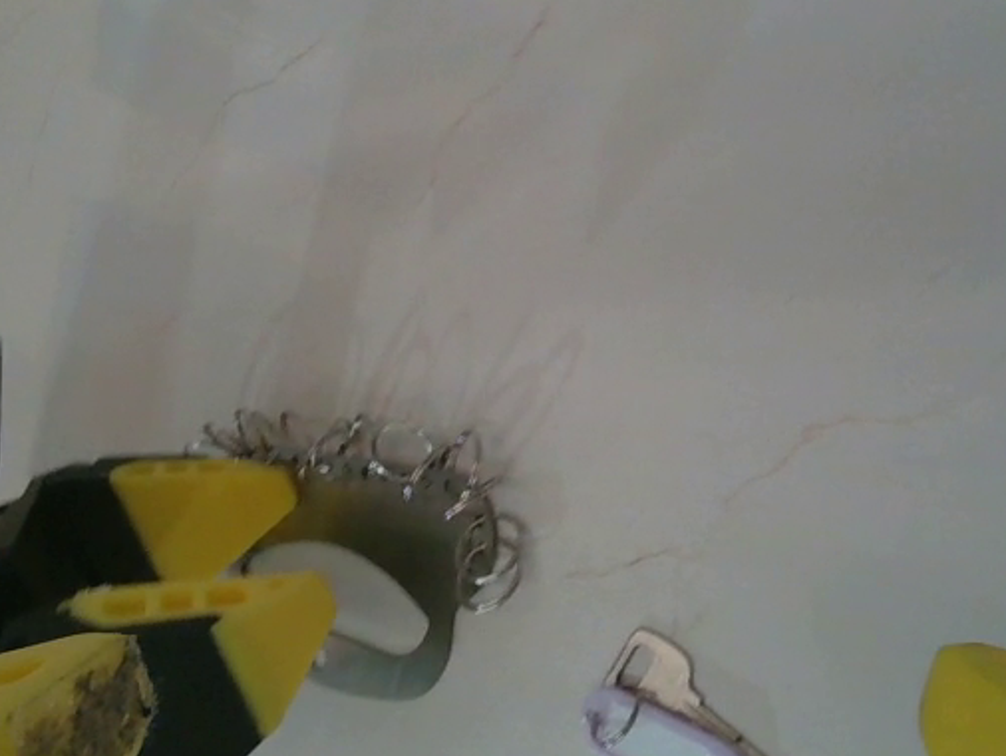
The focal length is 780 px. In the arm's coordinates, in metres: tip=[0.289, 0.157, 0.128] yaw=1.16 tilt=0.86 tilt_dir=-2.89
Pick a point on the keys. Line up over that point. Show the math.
Keys: pixel (686, 739)
Where the gripper would land: (812, 606)
Gap right in the image ≈ -0.033 m
Gap up in the image ≈ -0.035 m
Image right, in the arm's axes = (cos(yaw), sin(yaw)) = (cos(1.16), sin(1.16)) = (0.399, 0.917)
Image up, in the arm's axes = (-sin(yaw), cos(yaw)) = (-0.917, 0.399)
Move = gap right * image right + gap up * image up = -0.033 * (0.399, 0.917) + (-0.035) * (-0.917, 0.399) = (0.019, -0.044) m
New position = tip + move = (0.289, 0.157) + (0.019, -0.044) = (0.308, 0.113) m
Length of the move = sqrt(0.019^2 + (-0.044)^2) = 0.048 m
Already lined up (within 0.02 m)? 0.048 >= 0.02, so no
